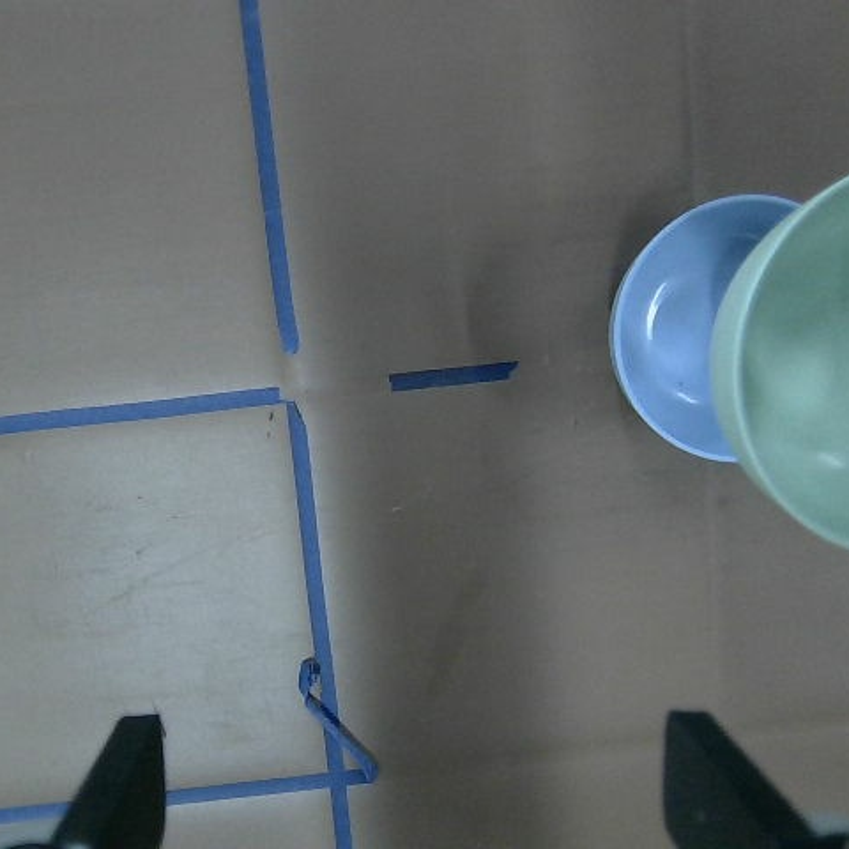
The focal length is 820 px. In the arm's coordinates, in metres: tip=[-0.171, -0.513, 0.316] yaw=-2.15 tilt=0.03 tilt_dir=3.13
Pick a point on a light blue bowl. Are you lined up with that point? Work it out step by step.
Light blue bowl: at (671, 292)
Where the gripper would land: (368, 455)
Offset right in the picture ≈ 0.169 m
Offset up in the picture ≈ 0.092 m
Picture right, in the arm's axes = (cos(yaw), sin(yaw)) = (cos(-2.15), sin(-2.15)) = (-0.547, -0.837)
Picture up, in the arm's axes = (-sin(yaw), cos(yaw)) = (0.837, -0.547)
Move = offset right * picture right + offset up * picture up = 0.169 * (-0.547, -0.837) + 0.092 * (0.837, -0.547) = (-0.015, -0.192) m
Goal = tip + move = (-0.171, -0.513) + (-0.015, -0.192) = (-0.186, -0.705) m
Length of the move = sqrt((-0.015)^2 + (-0.192)^2) = 0.193 m
Lined up (within 0.02 m)? 0.193 >= 0.02, so no
